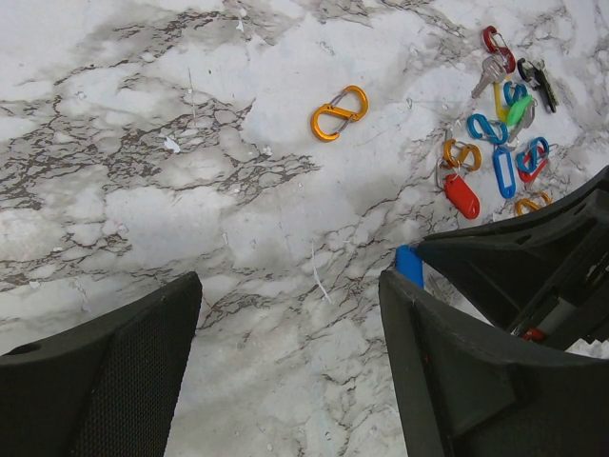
If a horizontal line swept down the image from its top edge, which would it touch first, the orange clip seen at [328, 109] or the red-tagged key seen at [460, 194]?
1) the orange clip 2) the red-tagged key

1) the orange clip

Would the red-tagged key seen at [460, 194] be in the half of this photo touching the neighbouring image if the neighbour went on the right?
1) yes 2) no

1) yes

After a left-right mirror of this image, would the red-tagged key seen at [460, 194] sit in the left or right half?
1) right 2) left

2) left

Approaching the orange clip seen at [328, 109] to sweep it apart from the blue clip seen at [501, 159]: come at it from the right or left, in camera terms?
1) right 2) left

1) right

Scanning the gripper right-to-left across the camera view, does it line up with the blue clip seen at [501, 159] after or before crossing where it is now?
1) after 2) before

2) before

If the screen darkens row by row starting at the bottom, which of the red-tagged key seen at [460, 194] or the orange clip seen at [328, 109] goes dark first?
1) the red-tagged key 2) the orange clip

1) the red-tagged key

